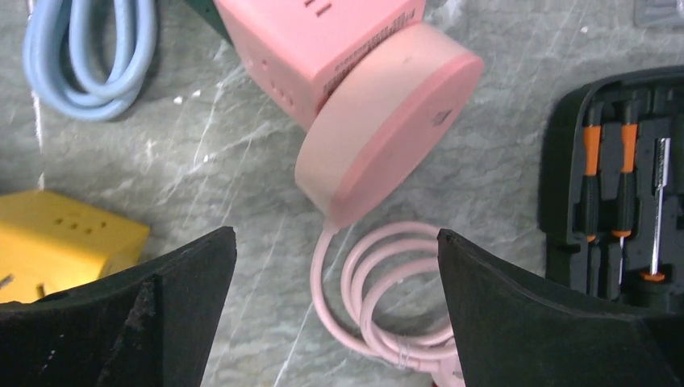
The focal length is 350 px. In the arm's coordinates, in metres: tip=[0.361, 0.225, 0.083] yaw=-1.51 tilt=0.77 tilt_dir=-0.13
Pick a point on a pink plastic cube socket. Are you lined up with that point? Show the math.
Pink plastic cube socket: at (302, 39)
Spot straight below the gripper: (318, 207)
Offset right in the picture ≈ -0.014 m
Offset up in the picture ≈ 0.073 m
Picture right, in the arm's axes = (cos(yaw), sin(yaw)) = (cos(-1.51), sin(-1.51)) = (0.061, -0.998)
Picture up, in the arm's axes = (-sin(yaw), cos(yaw)) = (0.998, 0.061)
Move = offset right · picture right + offset up · picture up = -0.014 · (0.061, -0.998) + 0.073 · (0.998, 0.061) = (0.072, 0.018) m
New position = tip + move = (0.361, 0.225) + (0.072, 0.018) = (0.433, 0.243) m
Distance to move = √(0.072² + 0.018²) = 0.074 m
Lined up (within 0.02 m)? 0.074 ≥ 0.02, so no
